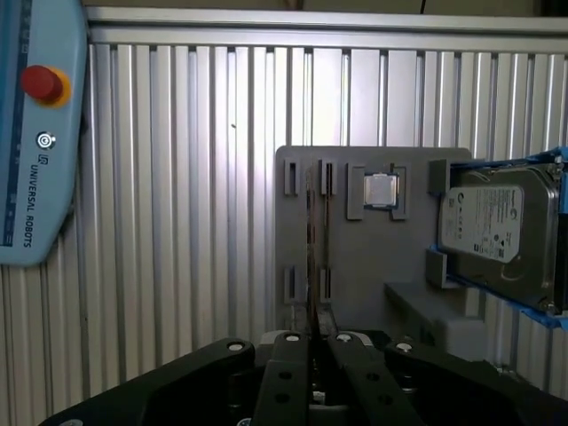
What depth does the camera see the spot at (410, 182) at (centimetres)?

35.4 centimetres or so.

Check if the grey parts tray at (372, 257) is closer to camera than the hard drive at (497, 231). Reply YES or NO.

NO.

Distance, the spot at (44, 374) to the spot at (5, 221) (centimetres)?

I'd say 17.4 centimetres.

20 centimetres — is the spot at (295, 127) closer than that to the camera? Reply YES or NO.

NO.

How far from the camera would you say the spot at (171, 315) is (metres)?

Depth: 0.375 metres.

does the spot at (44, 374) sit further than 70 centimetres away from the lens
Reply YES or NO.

NO.

